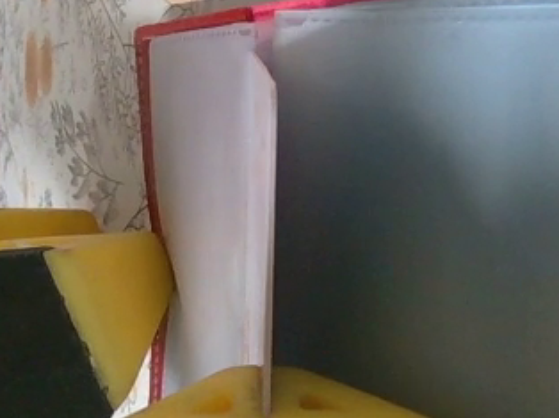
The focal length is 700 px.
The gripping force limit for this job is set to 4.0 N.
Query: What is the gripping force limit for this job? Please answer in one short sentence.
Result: The gripping force limit for this job is 4.0 N.
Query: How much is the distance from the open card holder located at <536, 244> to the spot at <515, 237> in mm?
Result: 3 mm.
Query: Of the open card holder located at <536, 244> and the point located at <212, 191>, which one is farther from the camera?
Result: The point located at <212, 191>.
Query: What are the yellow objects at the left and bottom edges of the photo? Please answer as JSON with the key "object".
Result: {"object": "gripper fingers"}
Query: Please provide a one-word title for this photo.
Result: Holder
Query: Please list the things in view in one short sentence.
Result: The photo shows an open red-edged holder with clear plastic sleeves, yellow gripper fingers and a surface with a pale plant pattern.
